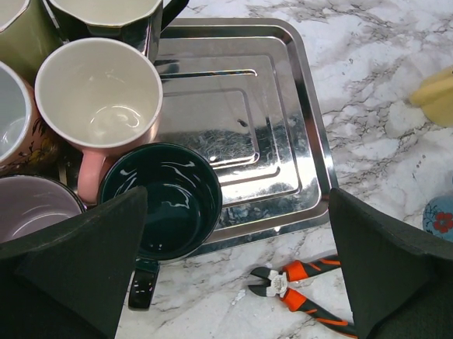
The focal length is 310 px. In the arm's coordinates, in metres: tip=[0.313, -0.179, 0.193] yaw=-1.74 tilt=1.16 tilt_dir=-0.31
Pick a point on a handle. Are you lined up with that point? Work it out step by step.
Handle: pixel (294, 299)
Where the gripper would land if it went straight down: (195, 217)
Offset right in the image: about 0.102 m
Offset up in the image: about -0.082 m
Image right, in the arm's axes = (cos(yaw), sin(yaw)) = (cos(-1.74), sin(-1.74)) = (-0.168, -0.986)
Image up, in the arm's axes = (-sin(yaw), cos(yaw)) = (0.986, -0.168)
Move = offset right * image right + offset up * image up = 0.102 * (-0.168, -0.986) + (-0.082) * (0.986, -0.168) = (-0.098, -0.087) m
Goal = tip + move = (0.313, -0.179) + (-0.098, -0.087) = (0.215, -0.266) m
Distance to move = sqrt((-0.098)^2 + (-0.087)^2) = 0.131 m
Lined up (within 0.02 m)? 0.131 >= 0.02, so no
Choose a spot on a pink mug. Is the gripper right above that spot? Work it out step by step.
Pink mug: pixel (99, 88)
Where the gripper would land if it went straight down: (195, 217)
Offset right in the image: about -0.094 m
Offset up in the image: about 0.105 m
Image right, in the arm's axes = (cos(yaw), sin(yaw)) = (cos(-1.74), sin(-1.74)) = (-0.168, -0.986)
Image up, in the arm's axes = (-sin(yaw), cos(yaw)) = (0.986, -0.168)
Move = offset right * image right + offset up * image up = -0.094 * (-0.168, -0.986) + 0.105 * (0.986, -0.168) = (0.119, 0.075) m
Goal = tip + move = (0.313, -0.179) + (0.119, 0.075) = (0.432, -0.104) m
Distance to move = sqrt(0.119^2 + 0.075^2) = 0.141 m
Lined up (within 0.02 m)? 0.141 >= 0.02, so no
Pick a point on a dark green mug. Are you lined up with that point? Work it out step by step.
Dark green mug: pixel (180, 181)
Where the gripper would land if it went straight down: (195, 217)
Offset right in the image: about -0.018 m
Offset up in the image: about 0.032 m
Image right, in the arm's axes = (cos(yaw), sin(yaw)) = (cos(-1.74), sin(-1.74)) = (-0.168, -0.986)
Image up, in the arm's axes = (-sin(yaw), cos(yaw)) = (0.986, -0.168)
Move = offset right * image right + offset up * image up = -0.018 * (-0.168, -0.986) + 0.032 * (0.986, -0.168) = (0.035, 0.012) m
Goal = tip + move = (0.313, -0.179) + (0.035, 0.012) = (0.348, -0.167) m
Distance to move = sqrt(0.035^2 + 0.012^2) = 0.037 m
Lined up (within 0.02 m)? 0.037 >= 0.02, so no
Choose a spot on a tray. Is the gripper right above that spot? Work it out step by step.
Tray: pixel (241, 102)
Where the gripper would land if it went straight down: (195, 217)
Offset right in the image: about 0.047 m
Offset up in the image: about 0.132 m
Image right, in the arm's axes = (cos(yaw), sin(yaw)) = (cos(-1.74), sin(-1.74)) = (-0.168, -0.986)
Image up, in the arm's axes = (-sin(yaw), cos(yaw)) = (0.986, -0.168)
Move = offset right * image right + offset up * image up = 0.047 * (-0.168, -0.986) + 0.132 * (0.986, -0.168) = (0.122, -0.069) m
Goal = tip + move = (0.313, -0.179) + (0.122, -0.069) = (0.435, -0.248) m
Distance to move = sqrt(0.122^2 + (-0.069)^2) = 0.140 m
Lined up (within 0.02 m)? 0.140 >= 0.02, so no
